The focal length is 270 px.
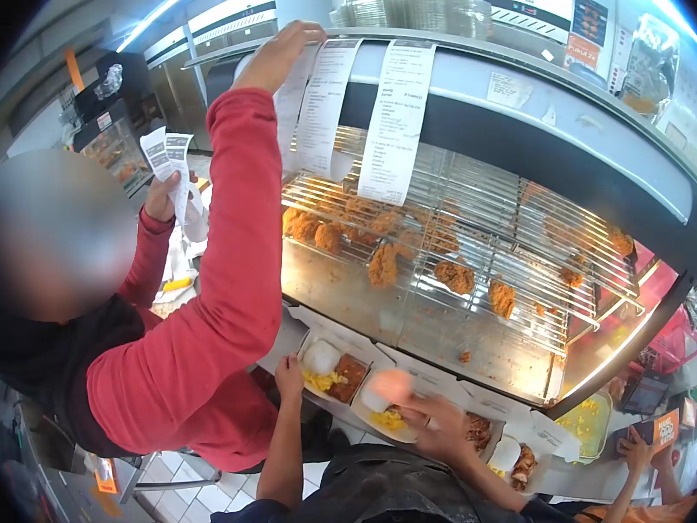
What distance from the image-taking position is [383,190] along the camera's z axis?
0.30 meters

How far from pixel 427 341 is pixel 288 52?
0.57m

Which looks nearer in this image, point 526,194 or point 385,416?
point 526,194

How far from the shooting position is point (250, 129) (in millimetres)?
225

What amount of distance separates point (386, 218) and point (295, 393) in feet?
1.50

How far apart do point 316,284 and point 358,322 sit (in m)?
0.15

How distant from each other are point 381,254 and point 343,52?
409mm

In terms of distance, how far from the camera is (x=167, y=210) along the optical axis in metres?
0.40

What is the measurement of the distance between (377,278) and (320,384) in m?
0.30

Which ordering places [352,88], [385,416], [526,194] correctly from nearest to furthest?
[352,88] → [526,194] → [385,416]

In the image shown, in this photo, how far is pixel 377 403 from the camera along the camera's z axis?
55.7cm

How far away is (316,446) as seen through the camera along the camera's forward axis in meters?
0.79

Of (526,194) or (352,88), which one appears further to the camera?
(526,194)

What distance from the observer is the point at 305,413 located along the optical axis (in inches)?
46.48

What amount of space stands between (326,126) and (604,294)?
623 millimetres

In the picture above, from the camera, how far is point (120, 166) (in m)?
1.11

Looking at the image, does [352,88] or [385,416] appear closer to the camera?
[352,88]

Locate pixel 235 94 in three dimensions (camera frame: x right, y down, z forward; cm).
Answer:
(-11.6, -17.0, 21.7)

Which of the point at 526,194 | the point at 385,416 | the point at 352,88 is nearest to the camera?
the point at 352,88

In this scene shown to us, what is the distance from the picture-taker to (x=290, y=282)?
667 millimetres

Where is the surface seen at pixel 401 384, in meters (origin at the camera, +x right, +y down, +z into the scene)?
(0.075, 0.177, 0.354)

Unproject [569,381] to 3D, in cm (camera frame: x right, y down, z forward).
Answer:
(54.3, 29.2, 44.4)

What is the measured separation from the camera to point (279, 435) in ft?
1.42
